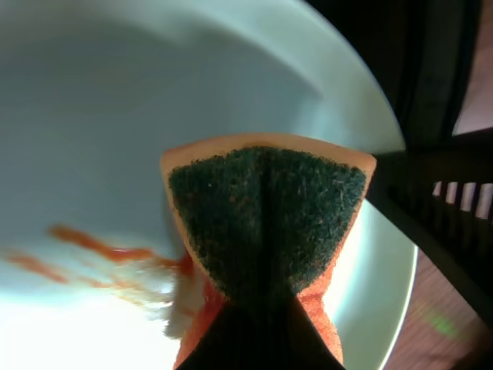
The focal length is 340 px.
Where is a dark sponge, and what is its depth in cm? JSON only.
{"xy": [268, 199], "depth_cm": 7.6}
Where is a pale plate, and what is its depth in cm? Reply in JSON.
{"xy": [78, 85], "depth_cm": 10.0}
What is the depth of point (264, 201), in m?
0.077
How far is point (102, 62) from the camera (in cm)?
10.1
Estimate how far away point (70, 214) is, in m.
0.107
